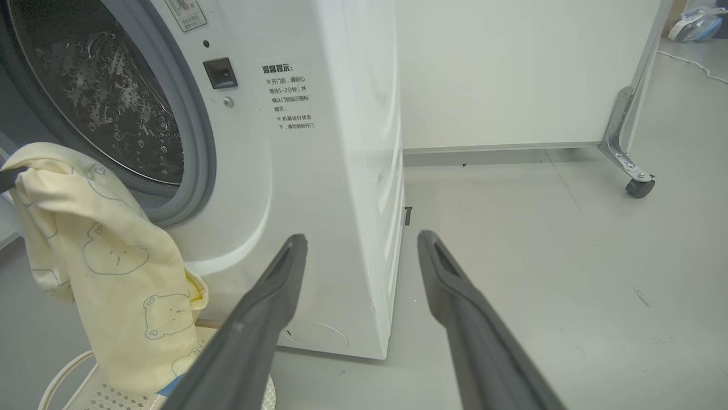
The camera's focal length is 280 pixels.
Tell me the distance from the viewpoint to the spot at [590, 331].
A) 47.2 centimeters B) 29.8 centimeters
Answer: A
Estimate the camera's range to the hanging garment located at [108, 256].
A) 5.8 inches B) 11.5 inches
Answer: B
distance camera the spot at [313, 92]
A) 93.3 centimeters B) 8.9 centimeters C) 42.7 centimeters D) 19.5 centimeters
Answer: D
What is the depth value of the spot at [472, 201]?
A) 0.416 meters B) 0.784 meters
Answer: B
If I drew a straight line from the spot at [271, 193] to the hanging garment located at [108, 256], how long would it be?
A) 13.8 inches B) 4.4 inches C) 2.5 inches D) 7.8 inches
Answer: D
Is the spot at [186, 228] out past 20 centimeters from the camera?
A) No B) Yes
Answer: B
